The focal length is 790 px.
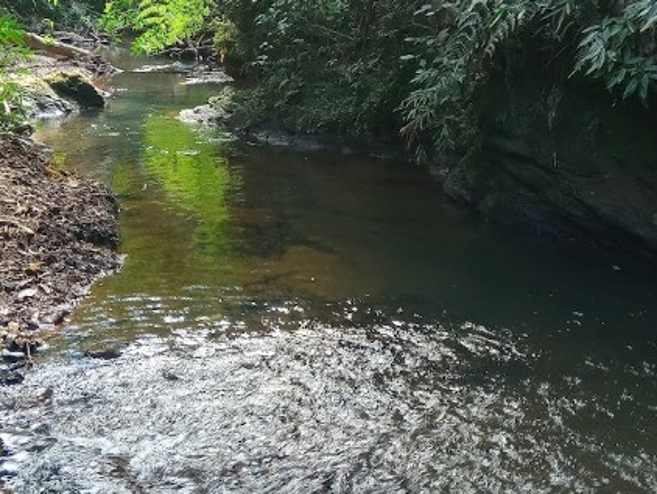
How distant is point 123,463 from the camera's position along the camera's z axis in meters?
3.92

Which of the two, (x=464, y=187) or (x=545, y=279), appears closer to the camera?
(x=545, y=279)

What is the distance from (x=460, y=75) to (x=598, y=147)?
1.40 metres

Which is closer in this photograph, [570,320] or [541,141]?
[570,320]

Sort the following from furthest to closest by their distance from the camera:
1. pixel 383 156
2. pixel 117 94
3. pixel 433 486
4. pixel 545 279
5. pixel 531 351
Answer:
pixel 117 94
pixel 383 156
pixel 545 279
pixel 531 351
pixel 433 486

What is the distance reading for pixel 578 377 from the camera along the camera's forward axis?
4.83m

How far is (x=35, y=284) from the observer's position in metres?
6.00

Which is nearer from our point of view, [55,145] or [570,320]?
[570,320]

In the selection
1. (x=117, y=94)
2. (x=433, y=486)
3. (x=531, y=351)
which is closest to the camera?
(x=433, y=486)

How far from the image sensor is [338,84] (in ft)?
37.4

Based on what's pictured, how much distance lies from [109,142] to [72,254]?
571 centimetres

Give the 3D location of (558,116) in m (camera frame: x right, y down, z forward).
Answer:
(2.10, -1.19, 7.21)

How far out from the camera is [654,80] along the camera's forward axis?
19.0ft

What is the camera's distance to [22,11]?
24655 millimetres

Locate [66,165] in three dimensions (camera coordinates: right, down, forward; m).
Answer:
(-3.29, -1.01, 10.03)

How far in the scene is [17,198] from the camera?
6.91 m

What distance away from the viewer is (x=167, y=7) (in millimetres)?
15172

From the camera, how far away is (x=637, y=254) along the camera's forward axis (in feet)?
22.9

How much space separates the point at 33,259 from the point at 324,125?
19.7 feet

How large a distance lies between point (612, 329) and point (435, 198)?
11.8 feet

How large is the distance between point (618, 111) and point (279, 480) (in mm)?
4664

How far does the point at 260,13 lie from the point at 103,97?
4.09 meters

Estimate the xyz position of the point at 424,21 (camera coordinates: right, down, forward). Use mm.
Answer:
(1128, -2646, 9303)
